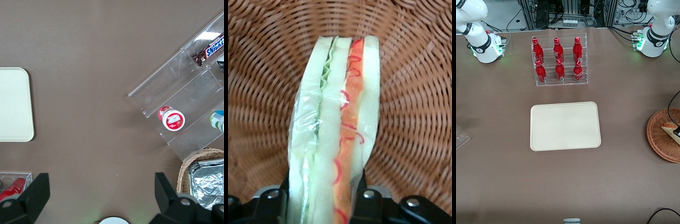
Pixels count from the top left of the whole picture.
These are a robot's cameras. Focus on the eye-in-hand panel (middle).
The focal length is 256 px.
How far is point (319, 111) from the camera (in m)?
0.15
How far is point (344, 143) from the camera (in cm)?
14.3
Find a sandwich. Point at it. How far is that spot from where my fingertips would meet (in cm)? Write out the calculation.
Where the fingertips would meet: at (328, 174), depth ≈ 16.3 cm
Sandwich: at (335, 122), depth ≈ 14.8 cm
Ahead = object depth - fingertip depth = 14.8 - 16.3 = -1.5 cm
Right of the fingertips ≈ 0.5 cm
Down from the fingertips ≈ -3.5 cm
Total distance = √(ahead² + right² + down²) = √((-1.5)² + 0.5² + (-3.5)²) = 3.8 cm
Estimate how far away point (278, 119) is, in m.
0.23
